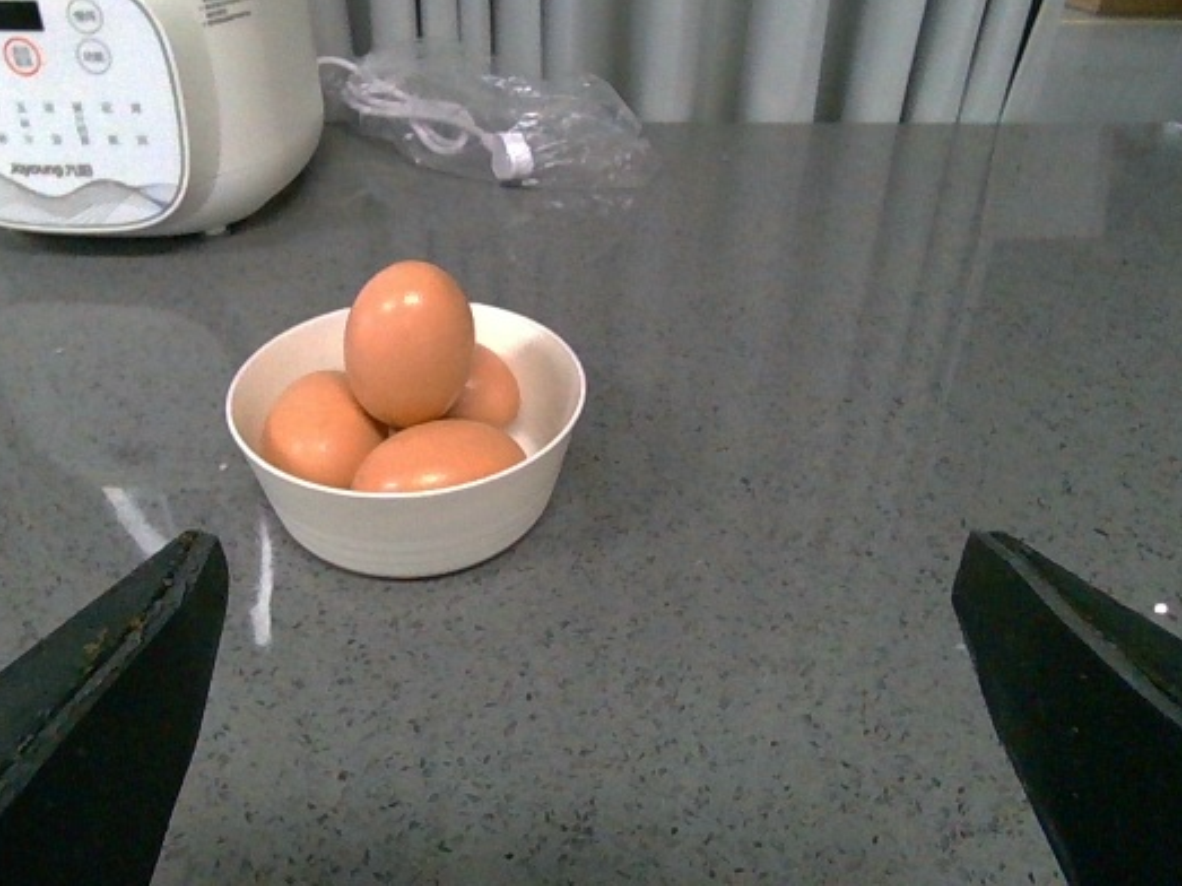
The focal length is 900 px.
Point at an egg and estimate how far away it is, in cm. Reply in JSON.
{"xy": [412, 319], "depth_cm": 27.8}
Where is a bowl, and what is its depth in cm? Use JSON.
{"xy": [426, 534], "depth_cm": 26.5}
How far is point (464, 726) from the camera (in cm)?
24.0
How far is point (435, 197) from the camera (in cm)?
57.7
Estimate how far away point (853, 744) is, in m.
0.234
